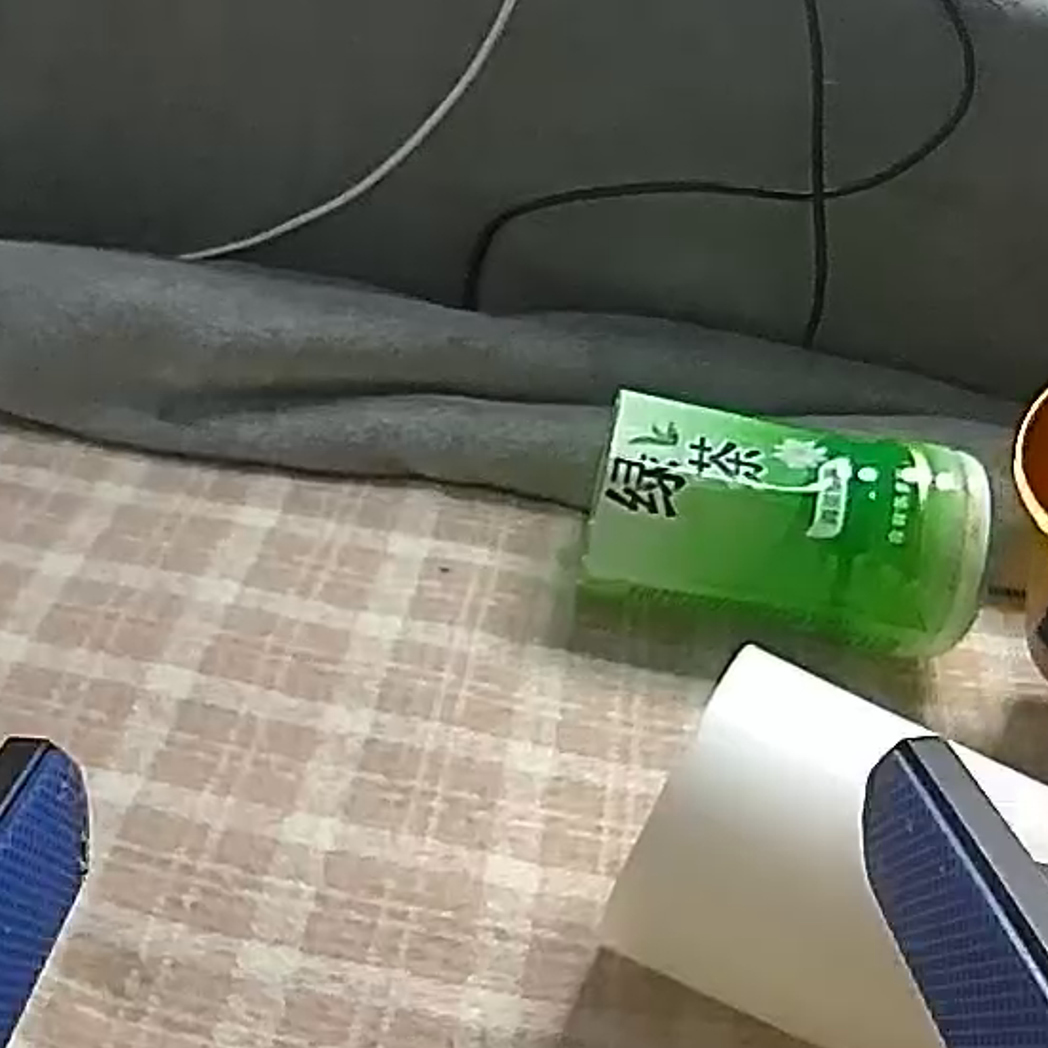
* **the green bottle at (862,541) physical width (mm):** 55
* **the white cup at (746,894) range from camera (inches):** 8.0
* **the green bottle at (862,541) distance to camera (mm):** 309
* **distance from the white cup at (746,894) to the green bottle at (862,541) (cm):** 13.3
